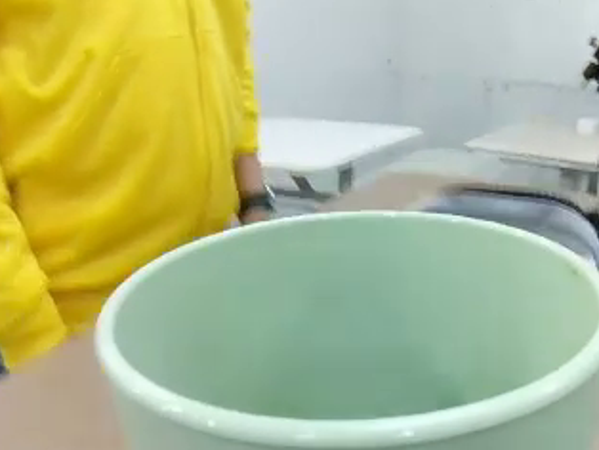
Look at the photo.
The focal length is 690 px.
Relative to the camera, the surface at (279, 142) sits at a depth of 1578mm.
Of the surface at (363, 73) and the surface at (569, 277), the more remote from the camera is the surface at (363, 73).
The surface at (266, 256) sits 131mm from the camera.
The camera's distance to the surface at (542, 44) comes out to 3301mm.
